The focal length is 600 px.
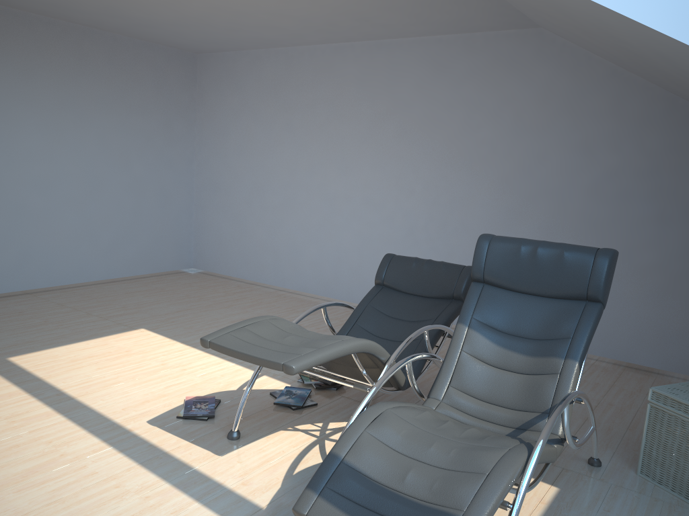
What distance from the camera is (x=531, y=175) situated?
5.57m

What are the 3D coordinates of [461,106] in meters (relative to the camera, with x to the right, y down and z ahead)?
(1.15, -1.50, 5.90)

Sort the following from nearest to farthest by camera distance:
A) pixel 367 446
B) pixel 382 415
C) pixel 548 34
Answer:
pixel 367 446
pixel 382 415
pixel 548 34

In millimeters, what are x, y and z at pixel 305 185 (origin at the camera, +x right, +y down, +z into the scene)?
(-460, -868, 7096)

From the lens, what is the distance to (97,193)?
7006 millimetres

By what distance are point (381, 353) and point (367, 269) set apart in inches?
138

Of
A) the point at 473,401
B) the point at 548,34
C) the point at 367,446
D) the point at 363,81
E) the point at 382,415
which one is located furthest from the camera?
the point at 363,81

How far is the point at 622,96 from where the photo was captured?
5.07 metres

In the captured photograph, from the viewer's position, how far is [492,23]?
537 cm

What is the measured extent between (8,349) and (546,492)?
406 centimetres

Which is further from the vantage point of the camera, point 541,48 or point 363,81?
point 363,81

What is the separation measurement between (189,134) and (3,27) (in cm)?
253

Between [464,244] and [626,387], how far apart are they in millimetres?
2020

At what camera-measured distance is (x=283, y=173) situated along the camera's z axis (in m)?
7.27

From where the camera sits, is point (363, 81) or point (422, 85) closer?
point (422, 85)

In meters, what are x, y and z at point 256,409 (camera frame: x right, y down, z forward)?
(-0.57, 0.98, 3.85)

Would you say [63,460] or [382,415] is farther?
[63,460]

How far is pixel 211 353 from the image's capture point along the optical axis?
16.1ft

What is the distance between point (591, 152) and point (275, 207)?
3.72m

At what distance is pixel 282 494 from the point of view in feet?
9.45

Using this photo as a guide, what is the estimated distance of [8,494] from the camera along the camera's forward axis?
2.74 meters

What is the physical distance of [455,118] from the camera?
5.95m

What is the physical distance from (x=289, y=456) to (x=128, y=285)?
15.1 ft
